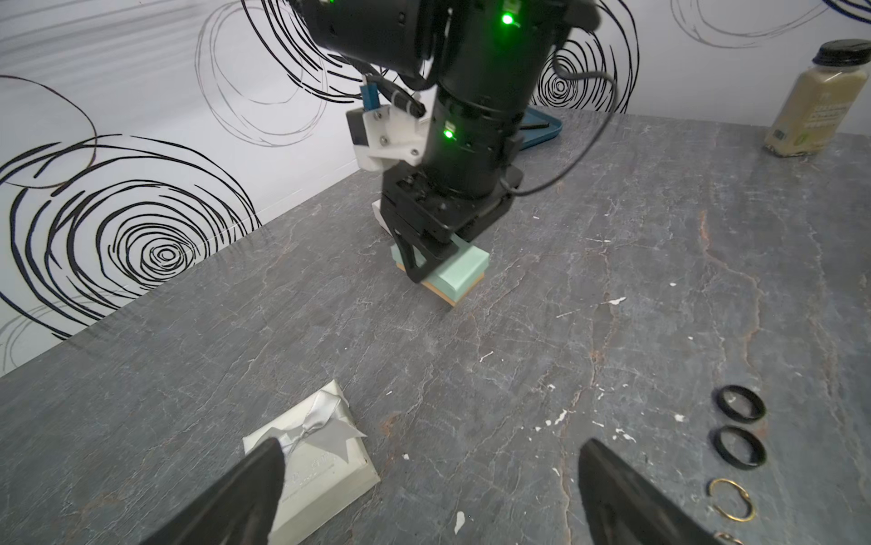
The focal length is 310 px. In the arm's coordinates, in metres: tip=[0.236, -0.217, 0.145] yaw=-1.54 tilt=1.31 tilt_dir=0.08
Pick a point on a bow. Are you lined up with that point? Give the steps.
Bow: at (320, 414)
Where the gripper would land, going straight down: (476, 540)
Gap right in the image ~ -0.102 m
Gap up in the image ~ 0.064 m
Image right, in the arm's axes = (cos(yaw), sin(yaw)) = (cos(-1.54), sin(-1.54)) = (0.031, -1.000)
Image up, in the arm's axes = (-sin(yaw), cos(yaw)) = (1.000, 0.031)
Move = gap right * image right + gap up * image up = -0.102 * (0.031, -1.000) + 0.064 * (1.000, 0.031) = (0.061, 0.104) m
New position = tip + move = (0.236, -0.217) + (0.061, 0.104) = (0.297, -0.113) m
Distance to move = sqrt(0.061**2 + 0.104**2) = 0.121 m
Lined up (within 0.02 m)? 0.121 >= 0.02, so no
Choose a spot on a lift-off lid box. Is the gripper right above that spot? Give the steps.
Lift-off lid box: at (459, 278)
Where the gripper would land, going straight down: (476, 540)
Gap right in the image ~ 0.009 m (measured parallel to the ground, though from here the point appears left of the landing spot)
Gap up in the image ~ 0.157 m
Image right, in the arm's axes = (cos(yaw), sin(yaw)) = (cos(-1.54), sin(-1.54)) = (0.031, -1.000)
Image up, in the arm's axes = (-sin(yaw), cos(yaw)) = (1.000, 0.031)
Move = gap right * image right + gap up * image up = 0.009 * (0.031, -1.000) + 0.157 * (1.000, 0.031) = (0.157, -0.004) m
New position = tip + move = (0.236, -0.217) + (0.157, -0.004) = (0.393, -0.221) m
Distance to move = sqrt(0.157**2 + (-0.004)**2) = 0.157 m
Lined up (within 0.02 m)? 0.157 >= 0.02, so no
